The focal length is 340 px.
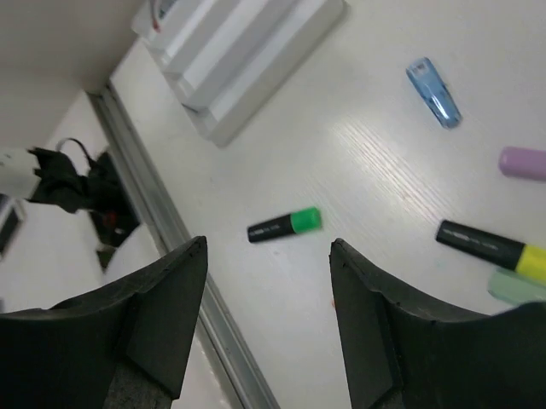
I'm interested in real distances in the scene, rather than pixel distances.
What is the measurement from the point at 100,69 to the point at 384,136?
66.0 centimetres

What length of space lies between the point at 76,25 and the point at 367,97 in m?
0.601

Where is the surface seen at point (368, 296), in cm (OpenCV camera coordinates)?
(2.2, 2.4, 8.4)

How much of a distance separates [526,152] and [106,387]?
36.4 cm

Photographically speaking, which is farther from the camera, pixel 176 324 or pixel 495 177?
pixel 495 177

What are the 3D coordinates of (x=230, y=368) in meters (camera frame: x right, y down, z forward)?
(-0.067, 0.225, 0.450)

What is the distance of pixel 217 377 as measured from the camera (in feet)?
1.482

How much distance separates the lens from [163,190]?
57.2 cm

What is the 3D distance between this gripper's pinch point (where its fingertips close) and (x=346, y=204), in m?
0.266

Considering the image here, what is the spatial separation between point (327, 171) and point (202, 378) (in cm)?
33.3

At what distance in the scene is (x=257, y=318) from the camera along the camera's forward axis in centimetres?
44.0

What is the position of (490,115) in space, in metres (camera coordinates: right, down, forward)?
(0.214, -0.088, 0.337)

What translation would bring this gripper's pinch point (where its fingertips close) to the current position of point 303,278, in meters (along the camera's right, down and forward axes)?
(0.034, 0.075, 0.266)

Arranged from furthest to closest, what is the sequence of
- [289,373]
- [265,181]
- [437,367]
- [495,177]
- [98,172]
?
[98,172]
[265,181]
[289,373]
[495,177]
[437,367]

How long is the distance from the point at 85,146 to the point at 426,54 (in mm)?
673

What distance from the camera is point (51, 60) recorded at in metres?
0.672

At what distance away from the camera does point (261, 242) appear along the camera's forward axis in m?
0.454

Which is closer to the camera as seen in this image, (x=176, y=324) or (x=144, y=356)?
(x=144, y=356)

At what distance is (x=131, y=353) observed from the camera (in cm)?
7.5

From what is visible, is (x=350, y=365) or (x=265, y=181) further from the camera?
(x=265, y=181)

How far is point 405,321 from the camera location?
61 mm

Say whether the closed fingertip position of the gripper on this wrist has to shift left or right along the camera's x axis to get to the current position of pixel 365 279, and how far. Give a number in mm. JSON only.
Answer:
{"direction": "right", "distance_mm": 30}

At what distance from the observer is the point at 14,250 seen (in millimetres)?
811

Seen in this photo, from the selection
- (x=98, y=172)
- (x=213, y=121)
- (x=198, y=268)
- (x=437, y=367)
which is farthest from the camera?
(x=98, y=172)

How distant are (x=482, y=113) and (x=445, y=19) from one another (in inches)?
4.82

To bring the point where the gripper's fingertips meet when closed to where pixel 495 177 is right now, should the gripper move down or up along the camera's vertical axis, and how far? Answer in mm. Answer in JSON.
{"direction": "up", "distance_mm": 43}

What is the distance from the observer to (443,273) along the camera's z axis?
0.337m
